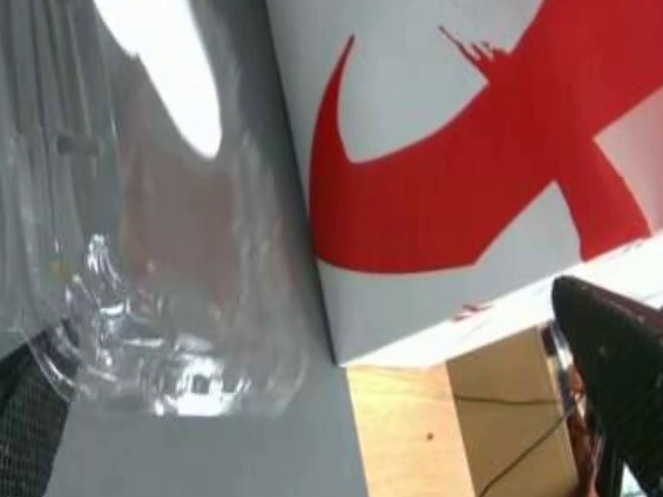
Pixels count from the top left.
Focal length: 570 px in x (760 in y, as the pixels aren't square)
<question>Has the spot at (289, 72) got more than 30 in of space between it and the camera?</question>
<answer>no</answer>
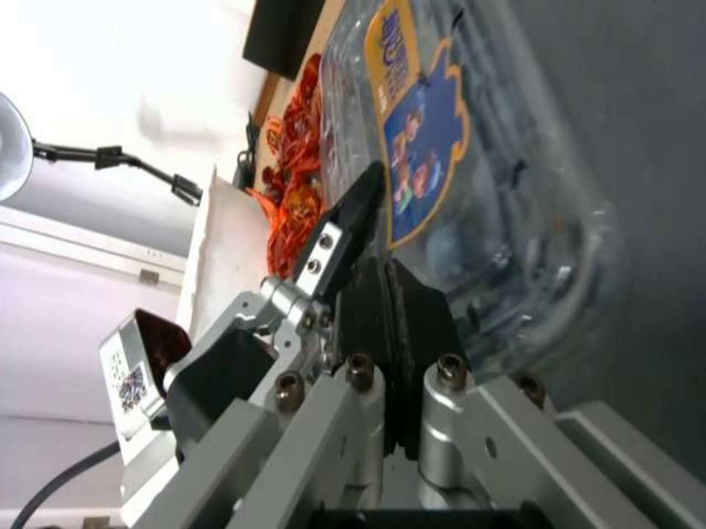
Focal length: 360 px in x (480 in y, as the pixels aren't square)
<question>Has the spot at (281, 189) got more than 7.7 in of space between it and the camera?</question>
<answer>yes</answer>
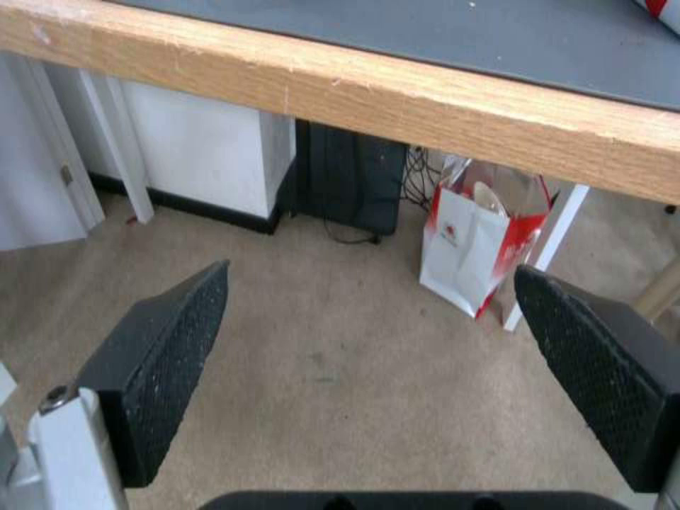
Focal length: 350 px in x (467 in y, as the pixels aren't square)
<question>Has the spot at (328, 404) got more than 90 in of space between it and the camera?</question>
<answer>no</answer>
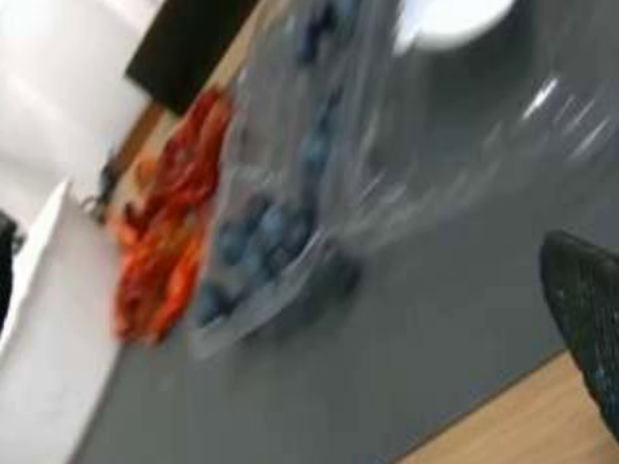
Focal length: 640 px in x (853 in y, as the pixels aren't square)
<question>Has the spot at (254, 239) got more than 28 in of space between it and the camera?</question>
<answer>no</answer>
